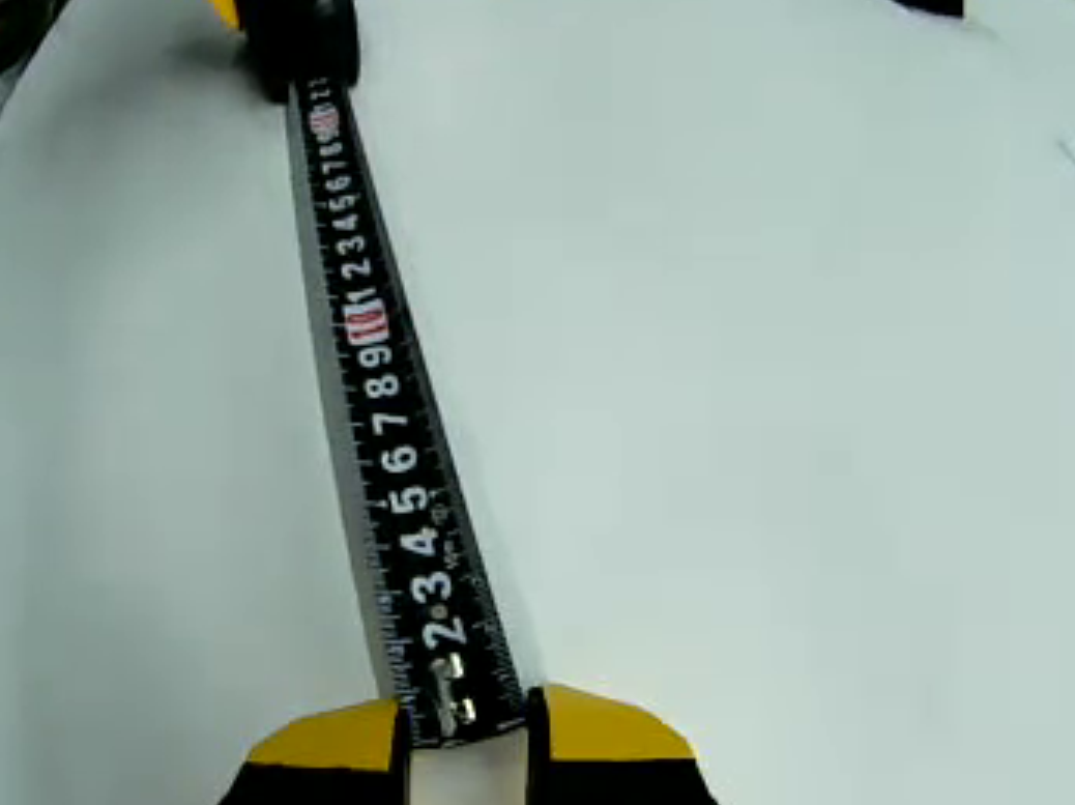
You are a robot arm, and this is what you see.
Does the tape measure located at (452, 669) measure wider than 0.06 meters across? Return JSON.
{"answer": false}
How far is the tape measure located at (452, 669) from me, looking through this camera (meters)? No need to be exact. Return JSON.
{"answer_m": 0.12}
